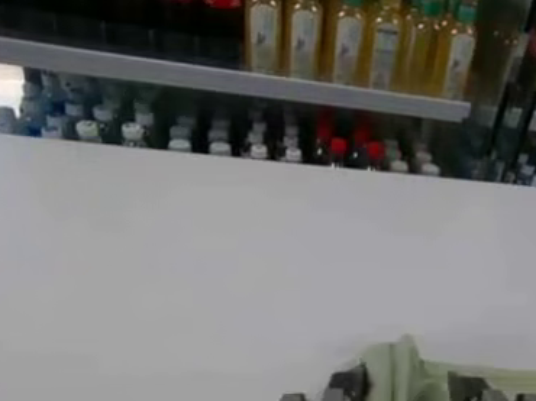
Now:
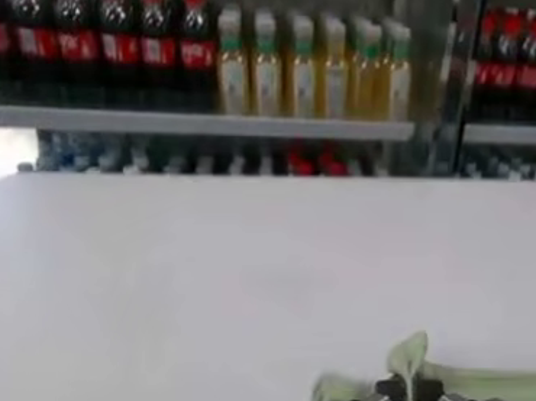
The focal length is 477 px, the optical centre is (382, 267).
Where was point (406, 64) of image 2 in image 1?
[470, 29]
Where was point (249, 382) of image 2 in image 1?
out of view
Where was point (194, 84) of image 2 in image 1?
[216, 28]
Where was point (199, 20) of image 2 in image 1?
out of view
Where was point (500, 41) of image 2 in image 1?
out of view
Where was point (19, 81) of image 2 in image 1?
out of view
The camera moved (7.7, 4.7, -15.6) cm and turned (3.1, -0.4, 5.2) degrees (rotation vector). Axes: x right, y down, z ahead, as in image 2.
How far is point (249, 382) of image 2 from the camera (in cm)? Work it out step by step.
Same point in image 1: out of view, so can't triangulate
Depth by eye ≈ 27.2 cm
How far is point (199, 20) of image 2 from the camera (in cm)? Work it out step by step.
Same point in image 1: out of view, so can't triangulate
Depth by eye ≈ 89.9 cm
